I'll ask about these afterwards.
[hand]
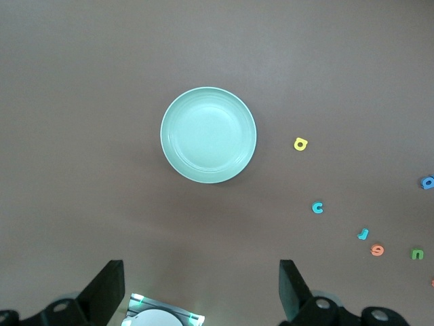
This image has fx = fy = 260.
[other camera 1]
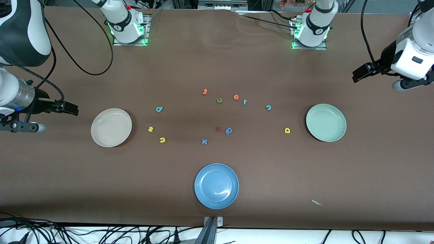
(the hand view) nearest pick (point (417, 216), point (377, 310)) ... Point (377, 310).
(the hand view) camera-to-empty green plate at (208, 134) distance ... 21.9 inches.
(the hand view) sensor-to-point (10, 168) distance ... 23.9 inches.
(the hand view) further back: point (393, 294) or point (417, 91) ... Point (393, 294).
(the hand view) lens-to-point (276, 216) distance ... 23.3 inches.
